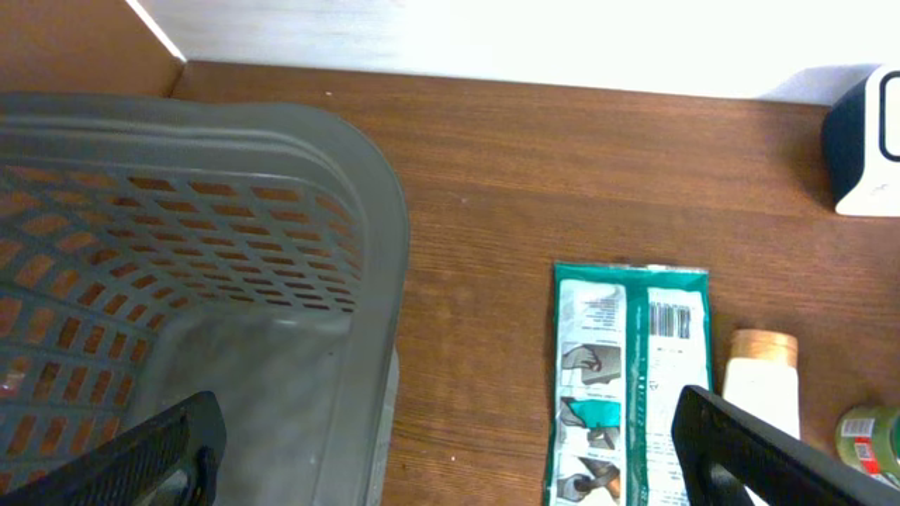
The gap between the jaw tips and the packet at pixel x=633, y=309 is about 37.0 cm.
In the comparison of the grey basket at pixel x=204, y=239 and the barcode at pixel x=670, y=315, the gripper's nearest is the grey basket.
